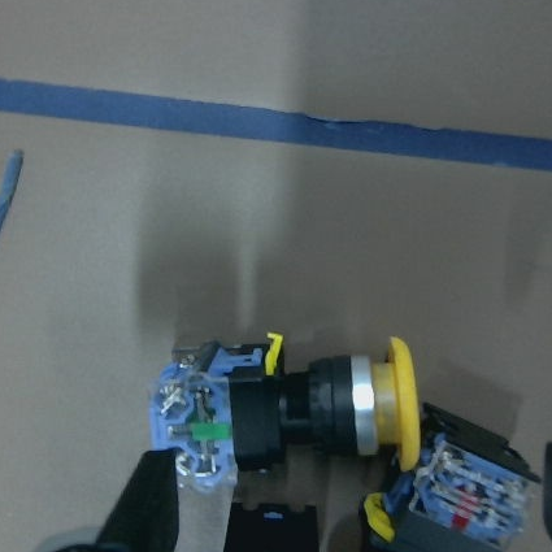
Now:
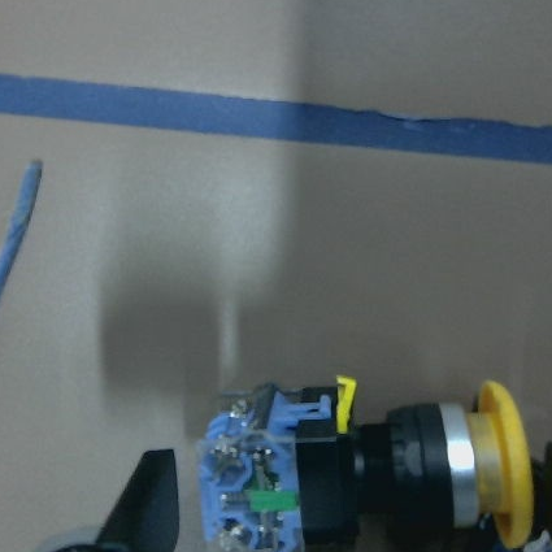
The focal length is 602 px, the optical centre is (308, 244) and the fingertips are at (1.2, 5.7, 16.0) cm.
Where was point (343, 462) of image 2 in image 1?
[266, 399]
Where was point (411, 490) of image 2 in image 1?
[322, 423]
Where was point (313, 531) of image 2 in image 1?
[242, 457]
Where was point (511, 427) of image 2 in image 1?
[404, 372]
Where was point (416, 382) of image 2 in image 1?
[337, 339]
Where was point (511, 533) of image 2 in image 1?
[403, 459]
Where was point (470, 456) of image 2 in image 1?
[371, 396]
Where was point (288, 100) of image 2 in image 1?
[231, 103]
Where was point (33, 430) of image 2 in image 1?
[12, 380]
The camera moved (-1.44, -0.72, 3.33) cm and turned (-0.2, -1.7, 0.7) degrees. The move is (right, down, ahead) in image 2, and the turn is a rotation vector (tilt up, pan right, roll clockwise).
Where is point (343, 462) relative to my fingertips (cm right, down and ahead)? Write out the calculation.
In image 1: (266, 399)
Lens distortion: small
With the camera's turn undone = (266, 399) rotated by (0.2, 1.7, -0.7) degrees = (286, 397)
Disparity in y = 397 - 462 = -65 px
Pixels from centre = 397 - 244 = 153 px
Depth = (focal length * move down - pixels from centre * move ahead) / disparity = (602 * (-0.72) - 153 * 3.33) / (-65) = (-433.44 - 509.49) / (-65) = -942.93 / (-65) = 14.5 cm
Right of the camera = (x - centre x) * depth / focal length = (343 - 308) * 14.5 / 602 = 0.8 cm
Down from the camera = (y - centre y) * depth / focal length = (462 - 244) * 14.5 / 602 = 5.3 cm
Offset = (right, down, depth) - fingertips = (0.8, 5.3, 14.5) - (1.2, 5.7, 16.0) = (-0.4, -0.4, -1.5) cm
Between the fingers? yes
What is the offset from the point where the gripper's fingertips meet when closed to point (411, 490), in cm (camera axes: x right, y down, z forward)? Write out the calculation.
In image 1: (322, 423)
Lens distortion: small
With the camera's turn undone = (322, 423) rotated by (0.2, 1.7, -0.7) degrees = (342, 421)
Disparity in x = 342 - 411 = -69 px
Pixels from centre = 342 - 308 = 34 px
Depth = (focal length * move right - pixels from centre * move ahead) / disparity = (602 * (-1.44) - 34 * 3.33) / (-69) = (-866.88 - 113.22) / (-69) = -980.1 / (-69) = 14.2 cm
Right of the camera = (x - centre x) * depth / focal length = (411 - 308) * 14.2 / 602 = 2.4 cm
Down from the camera = (y - centre y) * depth / focal length = (490 - 244) * 14.2 / 602 = 5.8 cm
Offset = (right, down, depth) - fingertips = (2.4, 5.8, 14.2) - (1.2, 5.7, 16.0) = (1.2, 0.1, -1.8) cm
Between the fingers? yes
